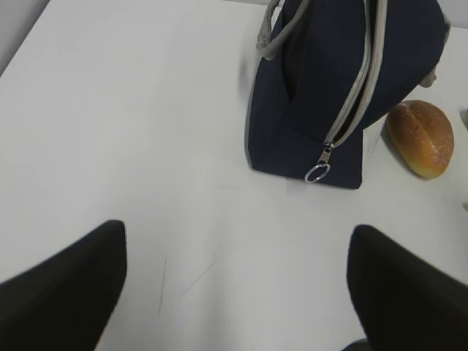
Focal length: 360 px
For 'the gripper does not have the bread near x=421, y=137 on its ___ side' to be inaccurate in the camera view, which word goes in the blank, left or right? right
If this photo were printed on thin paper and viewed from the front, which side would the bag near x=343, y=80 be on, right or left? right
